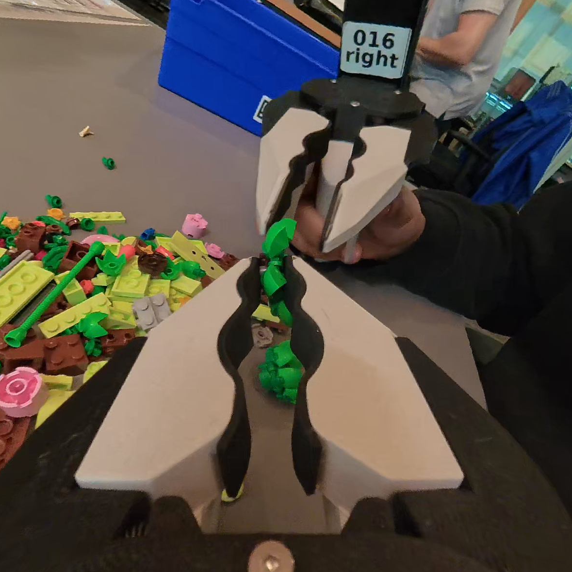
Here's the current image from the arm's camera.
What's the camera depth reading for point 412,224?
Around 292 mm
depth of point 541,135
Around 1790 mm
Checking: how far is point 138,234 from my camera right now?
Around 257 mm
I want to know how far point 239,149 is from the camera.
Around 439 mm
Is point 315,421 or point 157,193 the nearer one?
Point 315,421
